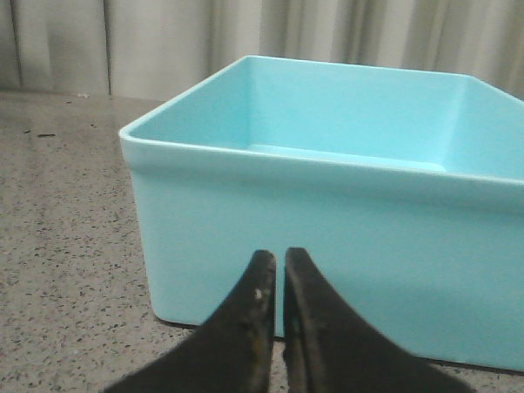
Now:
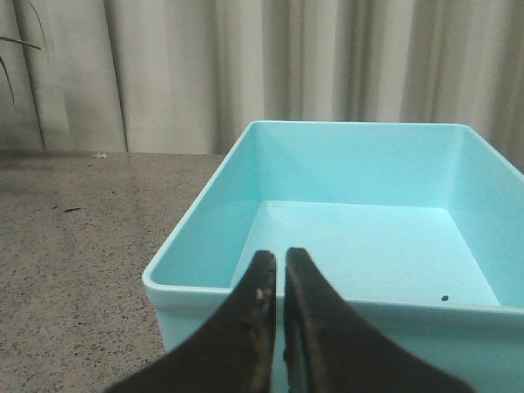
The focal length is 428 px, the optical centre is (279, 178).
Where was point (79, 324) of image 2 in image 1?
[43, 229]
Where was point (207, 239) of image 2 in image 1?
[194, 140]
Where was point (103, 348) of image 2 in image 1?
[68, 252]
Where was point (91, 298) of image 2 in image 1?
[59, 208]
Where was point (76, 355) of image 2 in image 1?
[37, 255]
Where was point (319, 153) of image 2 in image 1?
[315, 95]
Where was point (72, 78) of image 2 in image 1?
[58, 9]
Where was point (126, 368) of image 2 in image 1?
[93, 269]
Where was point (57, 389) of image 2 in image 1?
[11, 282]
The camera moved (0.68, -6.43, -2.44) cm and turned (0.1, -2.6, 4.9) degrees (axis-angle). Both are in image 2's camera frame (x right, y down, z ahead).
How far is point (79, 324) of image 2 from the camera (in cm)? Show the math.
Match in image 1: (43, 229)
Lens distortion: small
Corrected for the turn = (43, 229) rotated by (-0.1, 2.6, -4.9) degrees = (73, 247)
Disparity in y = 247 − 324 = -77 px
Pixels from centre = 247 − 178 = 69 px
Depth = (focal length × move down − pixels from centre × move ahead) / disparity = (428 × (-6.43) − 69 × (-2.44)) / (-77) = (-2752.04 − (-168.36)) / (-77) = -2583.68 / (-77) = 33.6 cm
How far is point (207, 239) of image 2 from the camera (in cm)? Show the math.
Match in image 1: (194, 140)
Lens distortion: small
Corrected for the turn = (194, 140) rotated by (-0.1, 2.6, -4.9) degrees = (211, 148)
Disparity in y = 148 − 239 = -91 px
Pixels from centre = 148 − 178 = -30 px
Depth = (focal length × move down − pixels from centre × move ahead) / disparity = (428 × (-6.43) − (-30) × (-2.44)) / (-91) = (-2752.04 − 73.2) / (-91) = -2825.24 / (-91) = 31.0 cm
